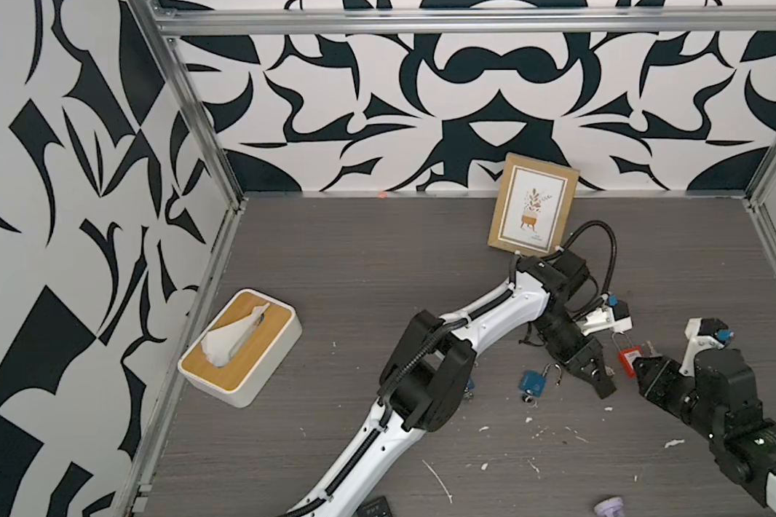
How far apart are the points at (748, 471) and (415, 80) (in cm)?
84.7
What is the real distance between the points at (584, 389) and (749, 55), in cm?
68.9
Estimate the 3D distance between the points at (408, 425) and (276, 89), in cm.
73.2
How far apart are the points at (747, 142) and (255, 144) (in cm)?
104.8
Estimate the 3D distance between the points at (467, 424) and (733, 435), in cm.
41.5
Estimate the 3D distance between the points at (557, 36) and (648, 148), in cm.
34.7
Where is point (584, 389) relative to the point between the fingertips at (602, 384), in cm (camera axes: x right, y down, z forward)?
-3.0, 1.0, 0.0
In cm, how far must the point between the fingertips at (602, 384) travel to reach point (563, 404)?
7.5
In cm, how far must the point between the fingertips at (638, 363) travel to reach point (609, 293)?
12.5
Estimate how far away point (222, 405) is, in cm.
92.5
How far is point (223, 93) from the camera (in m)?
1.082
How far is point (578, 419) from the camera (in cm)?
91.2
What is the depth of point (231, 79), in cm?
105.5
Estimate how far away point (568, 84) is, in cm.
107.8
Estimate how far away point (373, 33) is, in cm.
98.8
